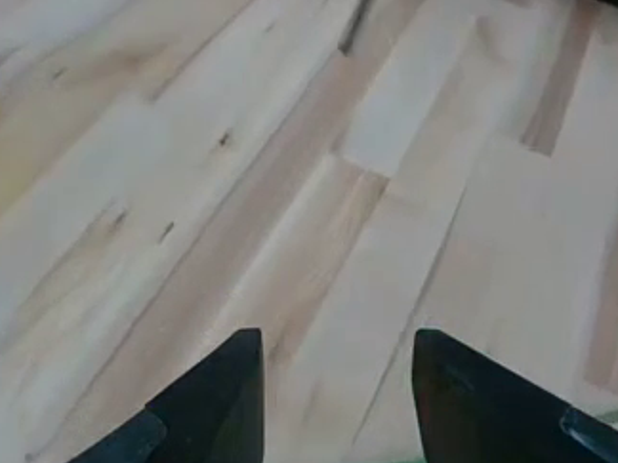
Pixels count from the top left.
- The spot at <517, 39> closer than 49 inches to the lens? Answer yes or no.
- Yes
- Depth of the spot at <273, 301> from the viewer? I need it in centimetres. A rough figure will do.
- Around 33 centimetres
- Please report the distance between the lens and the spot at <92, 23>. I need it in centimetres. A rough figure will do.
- Around 43 centimetres
